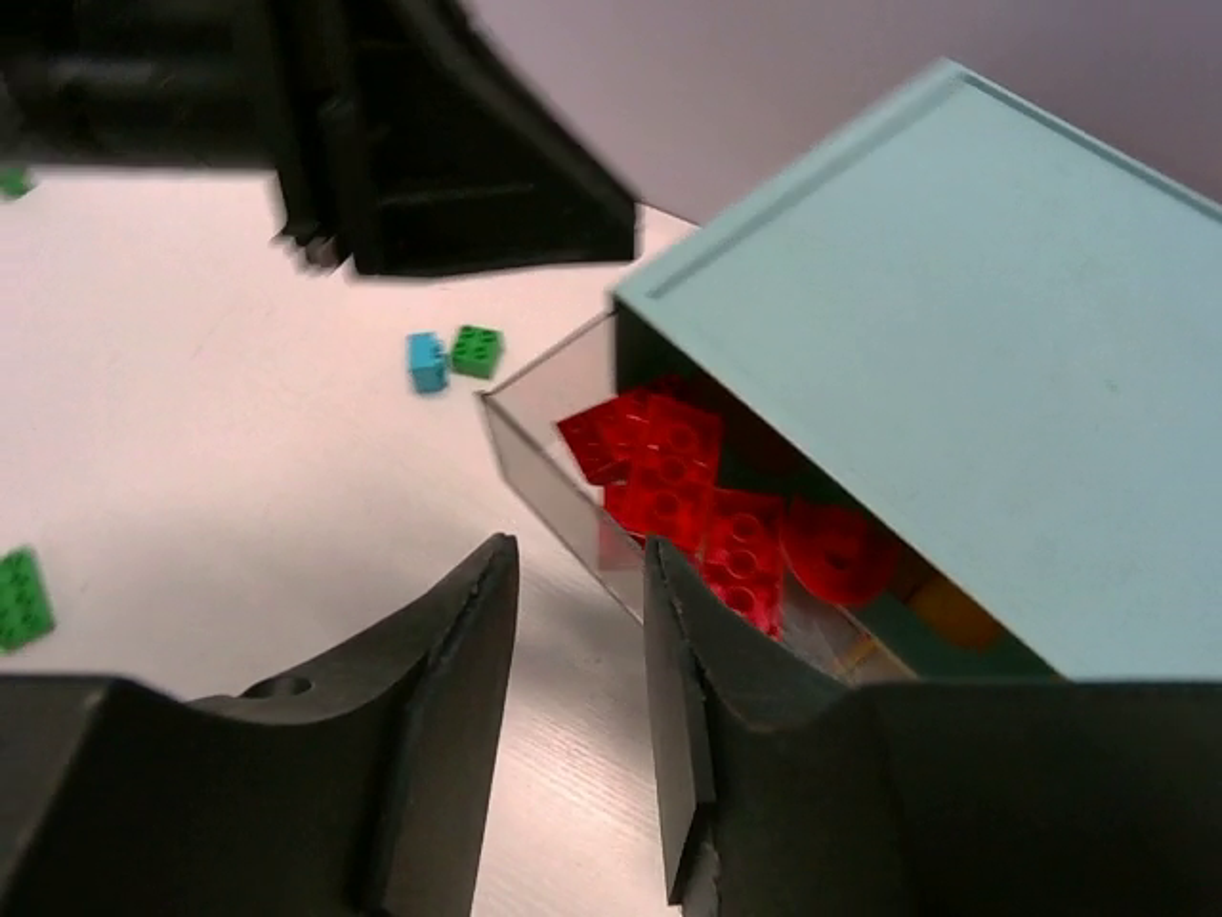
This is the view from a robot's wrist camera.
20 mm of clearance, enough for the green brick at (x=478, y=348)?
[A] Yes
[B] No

B

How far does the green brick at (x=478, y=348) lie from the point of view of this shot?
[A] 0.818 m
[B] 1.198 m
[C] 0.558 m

C

